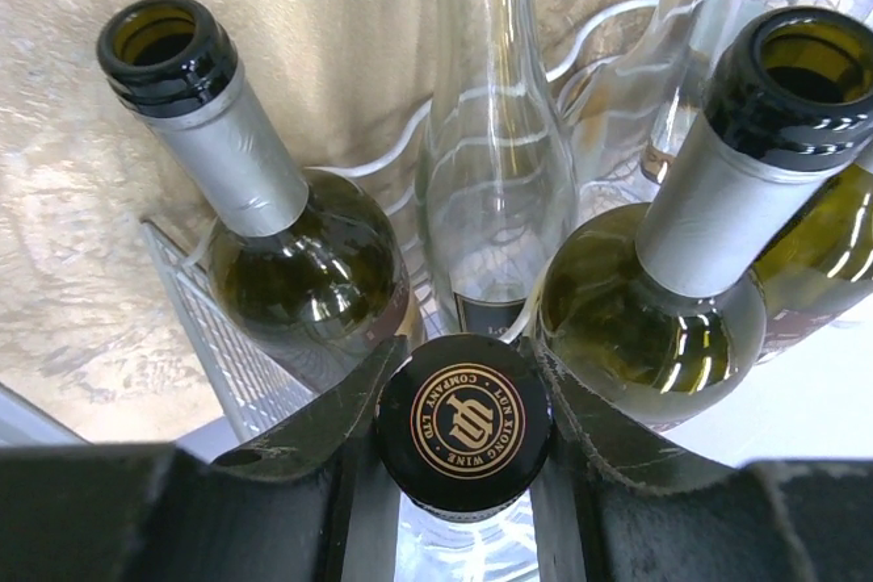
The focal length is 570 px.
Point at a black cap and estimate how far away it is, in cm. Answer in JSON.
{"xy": [465, 410], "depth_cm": 9.9}
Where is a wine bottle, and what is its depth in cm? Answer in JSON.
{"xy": [306, 266], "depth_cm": 19.5}
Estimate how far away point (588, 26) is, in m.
0.27
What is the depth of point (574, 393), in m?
0.10
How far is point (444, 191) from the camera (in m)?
0.25
